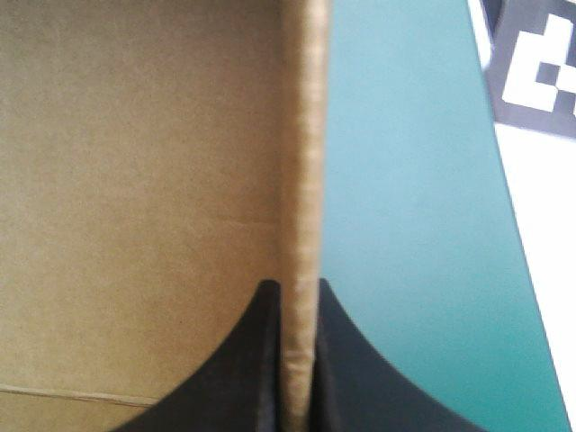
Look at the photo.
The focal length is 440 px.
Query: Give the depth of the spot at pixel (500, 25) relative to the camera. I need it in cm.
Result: approximately 29.9 cm
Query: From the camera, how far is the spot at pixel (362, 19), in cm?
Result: approximately 28.6 cm
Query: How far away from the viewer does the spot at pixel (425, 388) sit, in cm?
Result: approximately 27.6 cm
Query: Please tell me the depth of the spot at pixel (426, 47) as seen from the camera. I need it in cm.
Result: approximately 29.1 cm
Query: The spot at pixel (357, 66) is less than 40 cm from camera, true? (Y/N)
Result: Y
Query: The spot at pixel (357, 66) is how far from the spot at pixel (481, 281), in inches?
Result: approximately 6.2 in
